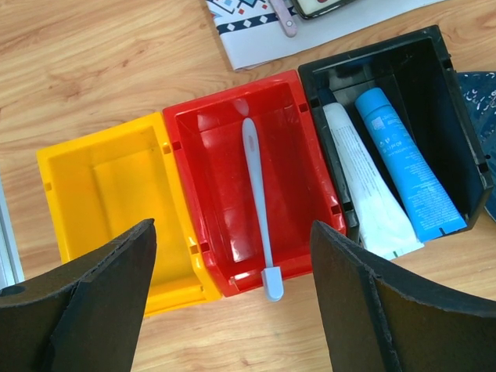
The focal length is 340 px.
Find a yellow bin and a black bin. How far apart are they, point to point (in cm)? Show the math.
Yellow bin: at (109, 176), depth ≈ 37.1 cm
Black bin: at (445, 99), depth ≈ 28.0 cm
Difference across the image ≈ 32.0 cm
Depth difference = 37.1 − 28.0 = 9.1 cm
Straight-line distance = √(difference across the image² + depth difference²) = √(32.0² + 9.1²) = 33.3 cm
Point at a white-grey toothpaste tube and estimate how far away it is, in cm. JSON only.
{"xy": [367, 185], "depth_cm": 30.2}
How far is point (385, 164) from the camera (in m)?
0.317
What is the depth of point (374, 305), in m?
0.082
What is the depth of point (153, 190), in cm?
36.7
